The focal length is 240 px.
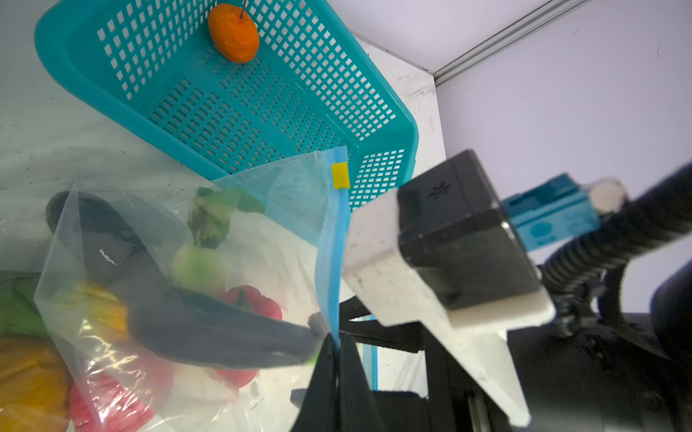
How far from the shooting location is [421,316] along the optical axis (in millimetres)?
69

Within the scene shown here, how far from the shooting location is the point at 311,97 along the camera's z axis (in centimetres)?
39.7

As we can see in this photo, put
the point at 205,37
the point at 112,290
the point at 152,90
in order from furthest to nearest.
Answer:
1. the point at 205,37
2. the point at 152,90
3. the point at 112,290

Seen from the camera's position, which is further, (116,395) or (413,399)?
(116,395)

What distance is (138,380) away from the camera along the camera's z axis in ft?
0.634

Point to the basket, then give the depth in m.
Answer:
[262, 123], 0.344 m

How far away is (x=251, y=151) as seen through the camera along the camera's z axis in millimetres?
330

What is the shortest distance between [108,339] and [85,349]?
0.042 ft

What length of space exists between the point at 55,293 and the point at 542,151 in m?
0.814

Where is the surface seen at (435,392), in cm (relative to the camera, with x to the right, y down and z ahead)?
(3.9, 6.9, 9.9)

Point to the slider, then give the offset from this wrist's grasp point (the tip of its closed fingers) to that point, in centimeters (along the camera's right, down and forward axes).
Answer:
(340, 175), offset (0.1, -7.0, 4.4)

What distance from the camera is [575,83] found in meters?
0.521

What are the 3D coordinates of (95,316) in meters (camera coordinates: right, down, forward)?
(-0.188, 0.075, 0.187)

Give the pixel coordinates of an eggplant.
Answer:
[225,336]

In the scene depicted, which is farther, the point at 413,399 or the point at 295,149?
the point at 295,149

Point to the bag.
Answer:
(288, 187)

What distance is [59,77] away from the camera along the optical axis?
152mm

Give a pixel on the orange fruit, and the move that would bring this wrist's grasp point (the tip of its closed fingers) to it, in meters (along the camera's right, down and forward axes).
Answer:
(233,34), offset (-0.127, -0.252, 0.198)

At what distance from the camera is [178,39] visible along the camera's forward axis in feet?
0.879

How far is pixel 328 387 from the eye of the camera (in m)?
0.068

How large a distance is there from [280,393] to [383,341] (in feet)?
0.758

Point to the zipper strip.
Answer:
[331,243]

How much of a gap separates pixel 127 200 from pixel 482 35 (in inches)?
30.23
